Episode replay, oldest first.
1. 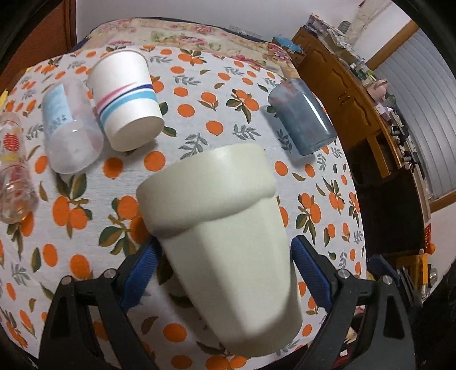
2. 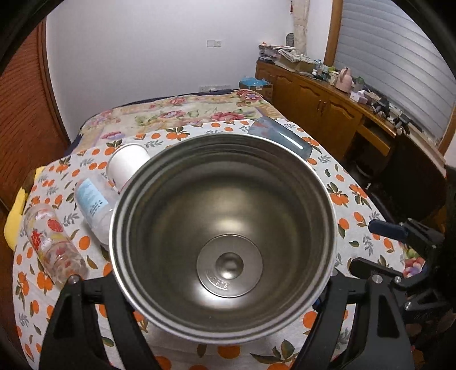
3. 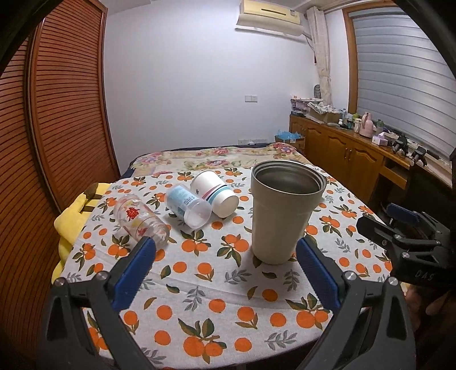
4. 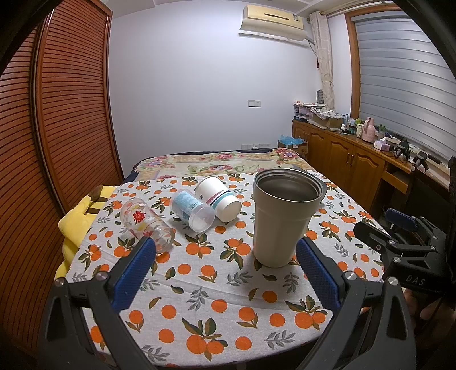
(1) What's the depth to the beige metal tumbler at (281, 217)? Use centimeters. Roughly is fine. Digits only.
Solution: 19
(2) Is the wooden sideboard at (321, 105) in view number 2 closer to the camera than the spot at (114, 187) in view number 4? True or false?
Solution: False
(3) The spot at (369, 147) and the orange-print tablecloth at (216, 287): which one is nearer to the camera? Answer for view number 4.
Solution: orange-print tablecloth at (216, 287)
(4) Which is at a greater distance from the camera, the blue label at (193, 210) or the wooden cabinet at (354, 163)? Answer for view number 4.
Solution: wooden cabinet
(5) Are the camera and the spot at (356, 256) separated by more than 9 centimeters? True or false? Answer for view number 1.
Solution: True
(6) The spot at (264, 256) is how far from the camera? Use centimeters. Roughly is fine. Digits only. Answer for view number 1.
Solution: 9
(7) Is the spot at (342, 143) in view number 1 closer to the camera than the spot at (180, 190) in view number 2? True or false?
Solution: False
